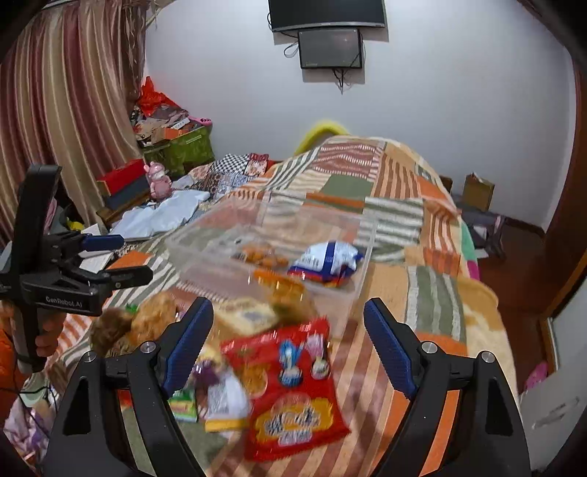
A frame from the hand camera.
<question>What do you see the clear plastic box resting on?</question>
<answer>It is resting on the bed.</answer>
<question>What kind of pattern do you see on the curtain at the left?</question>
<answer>Vertical stripes</answer>
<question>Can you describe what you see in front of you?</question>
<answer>I see a bedroom with a bed holding a clear plastic box and assorted packets, another black gripper held by a person on the left, and cluttered belongings near the curtains.</answer>
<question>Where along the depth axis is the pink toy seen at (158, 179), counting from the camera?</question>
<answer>0.999 m</answer>
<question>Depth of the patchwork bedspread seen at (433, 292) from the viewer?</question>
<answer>0.257 m</answer>
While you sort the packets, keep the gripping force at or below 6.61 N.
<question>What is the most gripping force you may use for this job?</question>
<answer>6.61 N</answer>
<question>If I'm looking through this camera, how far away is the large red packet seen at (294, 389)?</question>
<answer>0.149 m</answer>
